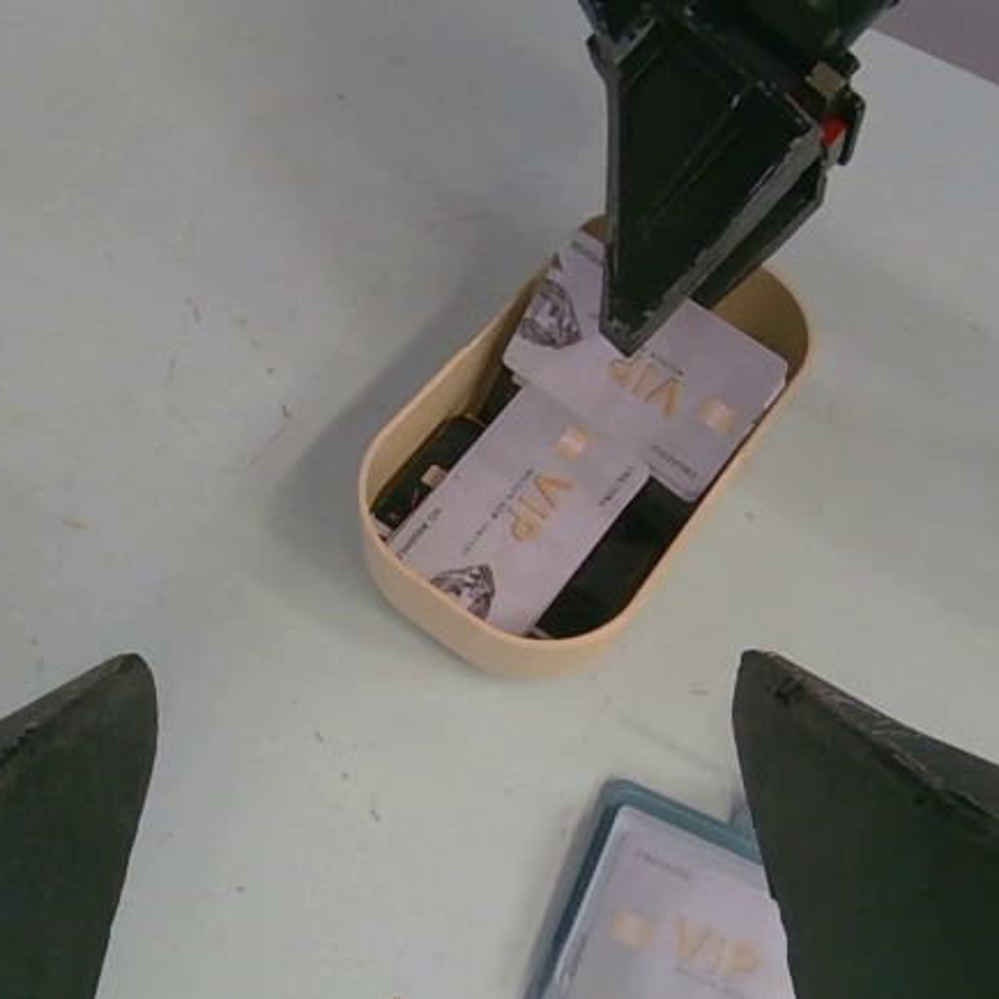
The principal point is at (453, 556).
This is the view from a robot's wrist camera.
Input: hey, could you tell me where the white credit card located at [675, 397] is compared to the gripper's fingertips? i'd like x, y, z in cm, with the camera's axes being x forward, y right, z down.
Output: (21.1, 8.2, -7.6)
